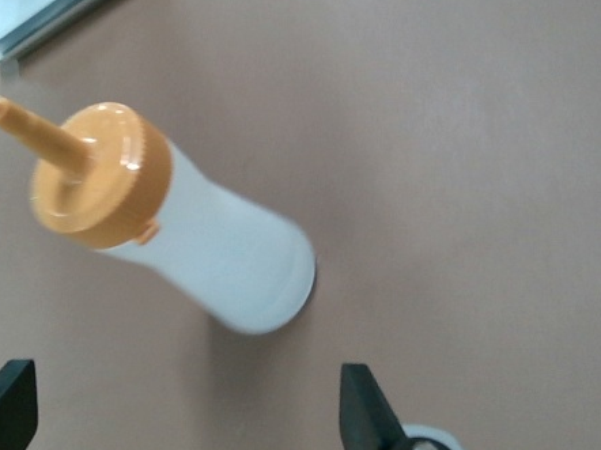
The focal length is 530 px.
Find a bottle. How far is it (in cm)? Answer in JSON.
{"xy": [117, 188], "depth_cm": 17.3}
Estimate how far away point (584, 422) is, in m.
0.219
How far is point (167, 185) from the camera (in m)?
0.188
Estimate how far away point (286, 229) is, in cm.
29.4
